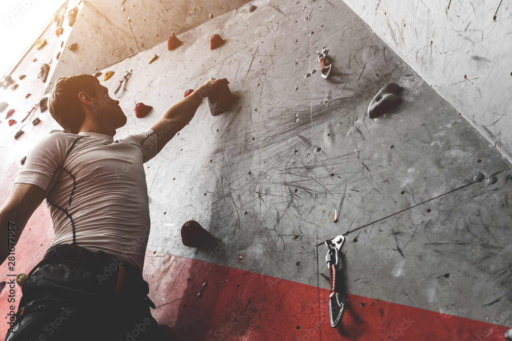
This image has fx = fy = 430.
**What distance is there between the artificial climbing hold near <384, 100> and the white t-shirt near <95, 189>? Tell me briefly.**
Straight line: 1.04 m.

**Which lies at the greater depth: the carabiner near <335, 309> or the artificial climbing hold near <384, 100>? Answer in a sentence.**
The artificial climbing hold is the more distant one.

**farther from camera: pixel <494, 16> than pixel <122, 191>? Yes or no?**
No

